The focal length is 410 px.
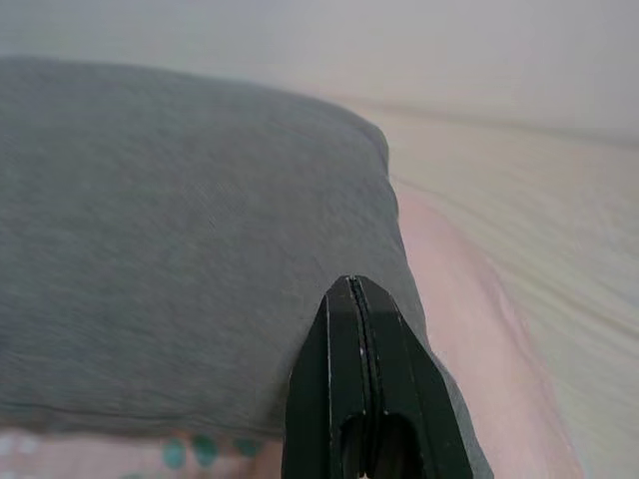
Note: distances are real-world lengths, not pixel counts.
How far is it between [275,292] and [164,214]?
0.165 ft

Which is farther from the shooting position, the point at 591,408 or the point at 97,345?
the point at 591,408

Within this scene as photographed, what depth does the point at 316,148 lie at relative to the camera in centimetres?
21.3

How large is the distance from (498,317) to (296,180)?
0.35 m

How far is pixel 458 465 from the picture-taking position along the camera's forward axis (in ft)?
0.20

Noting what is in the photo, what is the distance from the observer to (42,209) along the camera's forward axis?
0.15m

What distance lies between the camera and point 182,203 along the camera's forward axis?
15.3 centimetres

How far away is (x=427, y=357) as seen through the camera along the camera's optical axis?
0.08m

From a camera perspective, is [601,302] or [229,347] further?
[601,302]

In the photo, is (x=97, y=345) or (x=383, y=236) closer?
(x=97, y=345)

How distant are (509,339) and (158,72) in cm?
40.6

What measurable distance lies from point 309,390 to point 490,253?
20.16 inches

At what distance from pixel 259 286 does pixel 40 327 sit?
0.232 ft

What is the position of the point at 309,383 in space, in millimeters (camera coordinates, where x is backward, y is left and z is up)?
(-72, 2, -27)

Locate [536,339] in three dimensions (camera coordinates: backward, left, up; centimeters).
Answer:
(-43.6, -23.3, -11.5)

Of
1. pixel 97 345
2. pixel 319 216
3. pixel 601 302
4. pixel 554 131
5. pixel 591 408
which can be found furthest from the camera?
pixel 554 131

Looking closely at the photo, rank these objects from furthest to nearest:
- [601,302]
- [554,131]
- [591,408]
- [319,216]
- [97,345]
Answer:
[554,131]
[601,302]
[591,408]
[319,216]
[97,345]

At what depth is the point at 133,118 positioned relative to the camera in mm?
187

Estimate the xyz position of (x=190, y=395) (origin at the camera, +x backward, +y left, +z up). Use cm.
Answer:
(-12.9, 4.1, -5.2)

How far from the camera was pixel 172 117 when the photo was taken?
19.3cm

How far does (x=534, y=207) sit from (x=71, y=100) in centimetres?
63.2

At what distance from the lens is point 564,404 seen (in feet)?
1.26

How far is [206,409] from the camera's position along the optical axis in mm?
129
